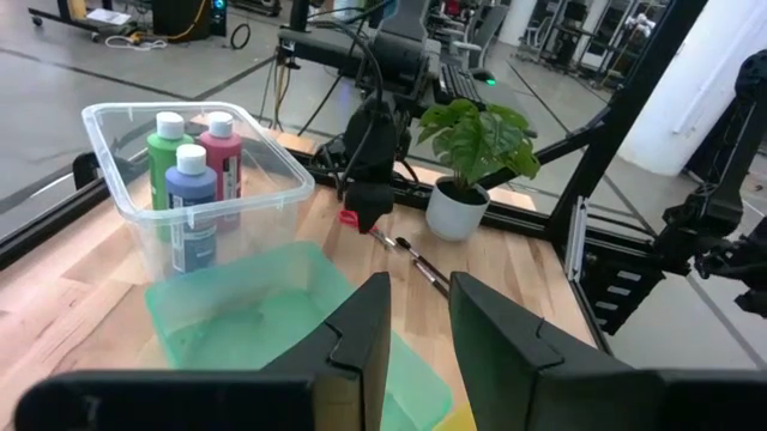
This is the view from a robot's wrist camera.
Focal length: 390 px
left or right to line up w/ the pink-red bottle at (219, 139)?
left

L/R offset to the green bottle at (163, 141) from the tips?
266 mm left

Is the green bottle at (163, 141) still farther away than 200 mm along the line the tool tip is pointing? Yes or no?
yes

Robot, how far forward along the tool axis is the pink-red bottle at (219, 139) from your fingertips?
roughly 386 mm

